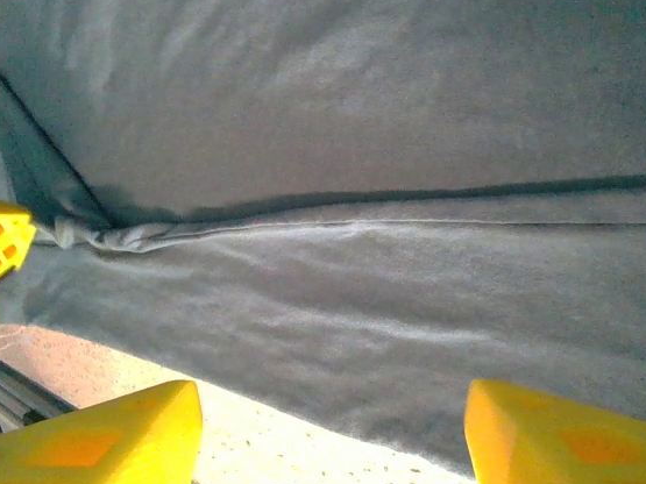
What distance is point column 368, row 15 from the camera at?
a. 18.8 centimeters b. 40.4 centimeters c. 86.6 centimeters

a

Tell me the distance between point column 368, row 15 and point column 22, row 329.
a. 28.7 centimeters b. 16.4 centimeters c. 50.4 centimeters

c

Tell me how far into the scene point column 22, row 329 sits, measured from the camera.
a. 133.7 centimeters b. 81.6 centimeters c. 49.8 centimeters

c

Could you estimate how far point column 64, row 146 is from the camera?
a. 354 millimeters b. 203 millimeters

a

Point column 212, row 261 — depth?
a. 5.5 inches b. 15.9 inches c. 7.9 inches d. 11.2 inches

d

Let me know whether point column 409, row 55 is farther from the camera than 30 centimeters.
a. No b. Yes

a

